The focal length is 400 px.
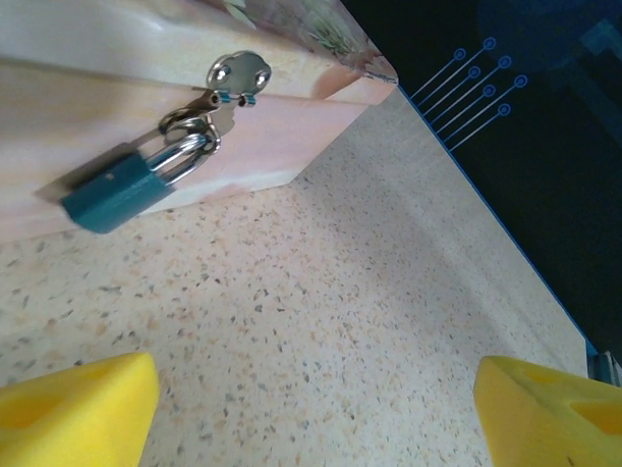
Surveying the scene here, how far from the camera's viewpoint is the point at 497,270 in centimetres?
42.5

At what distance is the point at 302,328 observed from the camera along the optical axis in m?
0.179

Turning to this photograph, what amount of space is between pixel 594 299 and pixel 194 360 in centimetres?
61.6

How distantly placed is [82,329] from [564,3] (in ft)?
2.197

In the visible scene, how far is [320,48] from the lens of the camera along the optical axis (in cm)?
13.1

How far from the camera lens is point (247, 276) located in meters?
0.173

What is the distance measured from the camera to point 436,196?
42.2 cm

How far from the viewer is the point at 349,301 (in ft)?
0.703

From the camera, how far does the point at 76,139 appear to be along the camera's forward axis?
9.2 cm

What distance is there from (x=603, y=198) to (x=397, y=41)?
1.286 ft

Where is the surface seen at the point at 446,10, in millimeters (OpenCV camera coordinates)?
(211, -346, 608)

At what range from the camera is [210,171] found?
15.4 centimetres

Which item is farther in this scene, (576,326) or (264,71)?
(576,326)

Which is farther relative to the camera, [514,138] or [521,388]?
[514,138]

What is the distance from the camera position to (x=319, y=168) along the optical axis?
0.904ft

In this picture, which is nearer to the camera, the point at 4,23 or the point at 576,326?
the point at 4,23

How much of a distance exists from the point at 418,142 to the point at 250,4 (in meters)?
0.422

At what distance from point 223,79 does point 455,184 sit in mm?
463

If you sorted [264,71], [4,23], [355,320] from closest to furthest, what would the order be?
[4,23]
[264,71]
[355,320]

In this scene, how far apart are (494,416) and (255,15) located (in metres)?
0.116

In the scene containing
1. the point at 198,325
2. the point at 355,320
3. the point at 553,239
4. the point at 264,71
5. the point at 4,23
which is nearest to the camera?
the point at 4,23

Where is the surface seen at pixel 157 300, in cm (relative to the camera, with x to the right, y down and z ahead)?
(-5.4, 2.3, 13.8)

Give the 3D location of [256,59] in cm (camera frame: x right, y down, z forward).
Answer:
(-1.4, -4.5, 10.1)
